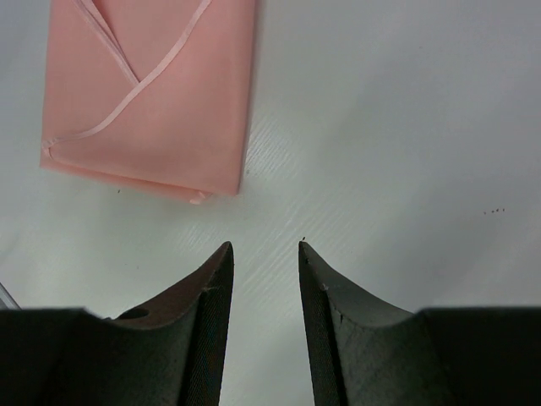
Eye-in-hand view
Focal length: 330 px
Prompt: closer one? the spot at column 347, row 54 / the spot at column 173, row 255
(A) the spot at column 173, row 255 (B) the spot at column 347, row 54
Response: B

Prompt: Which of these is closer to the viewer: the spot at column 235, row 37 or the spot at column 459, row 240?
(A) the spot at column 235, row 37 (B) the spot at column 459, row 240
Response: B

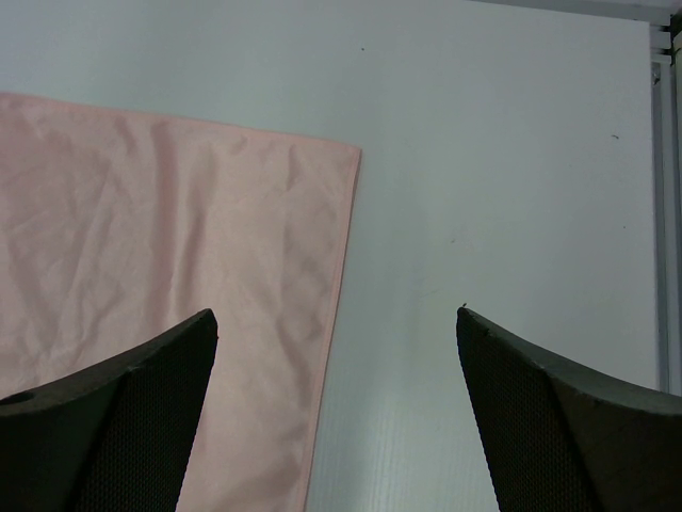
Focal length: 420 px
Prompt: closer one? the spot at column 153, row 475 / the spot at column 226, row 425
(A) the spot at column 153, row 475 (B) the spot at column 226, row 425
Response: A

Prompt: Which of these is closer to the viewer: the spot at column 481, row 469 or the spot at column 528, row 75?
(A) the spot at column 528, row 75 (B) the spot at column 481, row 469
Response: B

